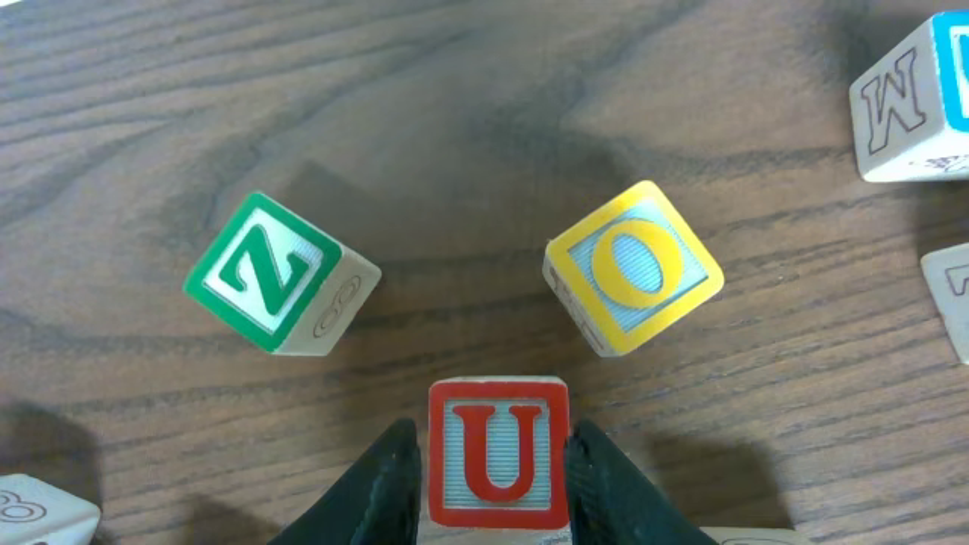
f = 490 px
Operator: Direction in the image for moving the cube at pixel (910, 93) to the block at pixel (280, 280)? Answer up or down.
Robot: Down
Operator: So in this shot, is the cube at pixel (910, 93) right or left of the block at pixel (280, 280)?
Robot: Right
